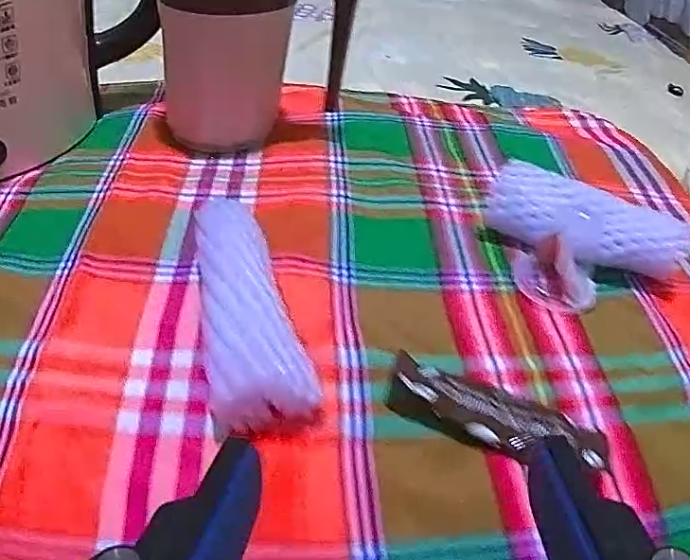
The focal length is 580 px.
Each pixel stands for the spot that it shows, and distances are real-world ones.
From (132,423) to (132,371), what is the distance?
0.024 meters

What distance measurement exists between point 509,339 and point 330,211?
0.114 m

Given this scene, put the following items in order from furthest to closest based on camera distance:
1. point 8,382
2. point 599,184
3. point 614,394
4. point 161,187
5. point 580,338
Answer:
point 599,184
point 161,187
point 580,338
point 614,394
point 8,382

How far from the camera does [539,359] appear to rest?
239 mm

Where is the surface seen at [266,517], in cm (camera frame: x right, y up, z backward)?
(-2.6, -7.5, -17.5)

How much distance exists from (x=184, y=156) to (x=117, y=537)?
234mm

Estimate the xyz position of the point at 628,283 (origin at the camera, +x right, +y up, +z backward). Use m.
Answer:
(0.149, -0.001, -0.283)

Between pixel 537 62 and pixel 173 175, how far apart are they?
0.662 metres

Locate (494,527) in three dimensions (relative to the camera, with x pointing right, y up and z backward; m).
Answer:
(0.049, -0.083, -0.178)

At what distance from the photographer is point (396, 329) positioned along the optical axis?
0.244m

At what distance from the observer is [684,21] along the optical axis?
3.411 ft

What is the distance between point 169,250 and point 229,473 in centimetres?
18.6

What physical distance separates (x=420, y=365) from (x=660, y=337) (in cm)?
12.8

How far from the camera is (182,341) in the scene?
22.7cm

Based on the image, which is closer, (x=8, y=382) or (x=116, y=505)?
(x=116, y=505)

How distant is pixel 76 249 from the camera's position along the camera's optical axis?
0.860ft

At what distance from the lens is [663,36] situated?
111.8cm

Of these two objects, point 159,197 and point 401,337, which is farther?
point 159,197

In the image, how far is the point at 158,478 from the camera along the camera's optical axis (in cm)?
18.1

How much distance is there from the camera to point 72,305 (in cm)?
23.5

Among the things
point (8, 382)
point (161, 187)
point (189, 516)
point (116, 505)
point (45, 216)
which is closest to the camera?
point (189, 516)

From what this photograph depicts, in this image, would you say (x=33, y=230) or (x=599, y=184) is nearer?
(x=33, y=230)

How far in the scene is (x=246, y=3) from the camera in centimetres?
28.4
